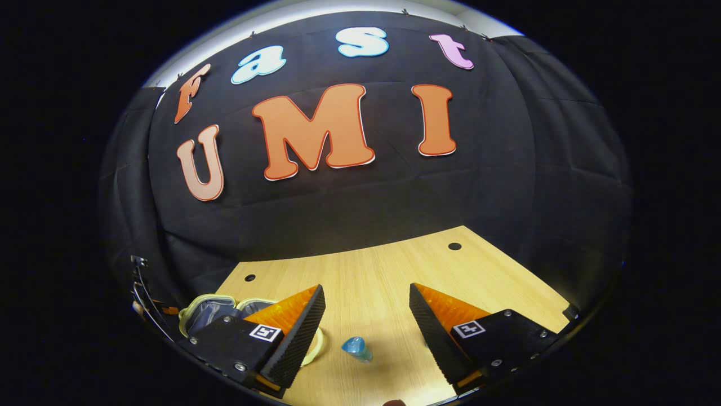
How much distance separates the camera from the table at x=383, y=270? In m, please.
approx. 0.563 m
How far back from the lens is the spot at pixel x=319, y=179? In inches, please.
approx. 21.8 in
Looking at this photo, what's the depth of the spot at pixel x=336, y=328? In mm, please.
approx. 360 mm
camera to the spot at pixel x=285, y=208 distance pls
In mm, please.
approx. 585 mm
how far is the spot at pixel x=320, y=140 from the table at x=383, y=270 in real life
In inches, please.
approx. 20.0 in
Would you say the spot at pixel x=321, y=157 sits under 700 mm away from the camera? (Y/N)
Y
